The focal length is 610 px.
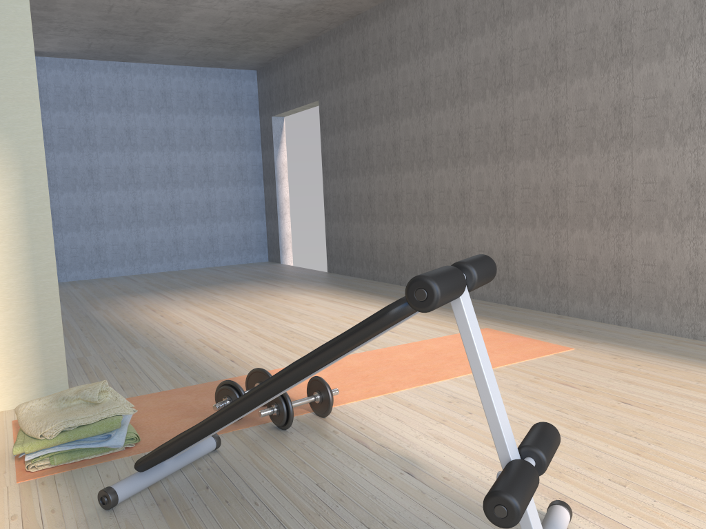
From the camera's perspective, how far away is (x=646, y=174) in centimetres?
370

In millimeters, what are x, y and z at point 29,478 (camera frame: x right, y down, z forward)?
(-1119, 740, 2114)

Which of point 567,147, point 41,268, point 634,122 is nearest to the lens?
point 41,268

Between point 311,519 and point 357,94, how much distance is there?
5355 mm

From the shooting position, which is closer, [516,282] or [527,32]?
[527,32]

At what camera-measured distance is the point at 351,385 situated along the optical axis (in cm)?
298

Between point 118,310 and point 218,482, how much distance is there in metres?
3.78

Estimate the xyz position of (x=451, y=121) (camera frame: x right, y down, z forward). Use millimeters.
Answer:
(838, -1220, 5212)

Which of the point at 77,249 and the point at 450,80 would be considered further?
the point at 77,249

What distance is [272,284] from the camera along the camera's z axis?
6604 mm

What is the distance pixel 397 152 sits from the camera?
5945mm

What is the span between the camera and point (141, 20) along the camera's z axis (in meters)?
6.14

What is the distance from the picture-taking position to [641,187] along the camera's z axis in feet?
12.3

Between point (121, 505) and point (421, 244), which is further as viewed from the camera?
point (421, 244)

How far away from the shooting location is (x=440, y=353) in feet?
11.4

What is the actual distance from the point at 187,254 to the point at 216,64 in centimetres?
262

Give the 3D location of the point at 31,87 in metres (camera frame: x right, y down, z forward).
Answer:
(-1.48, -0.81, 2.81)

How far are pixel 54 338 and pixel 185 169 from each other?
18.9 feet

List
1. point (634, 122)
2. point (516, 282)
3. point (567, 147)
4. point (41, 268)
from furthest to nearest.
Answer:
point (516, 282)
point (567, 147)
point (634, 122)
point (41, 268)

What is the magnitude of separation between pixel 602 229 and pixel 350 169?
131 inches

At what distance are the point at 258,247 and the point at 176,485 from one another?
710 cm

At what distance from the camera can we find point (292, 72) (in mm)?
7777

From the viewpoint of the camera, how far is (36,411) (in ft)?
7.62
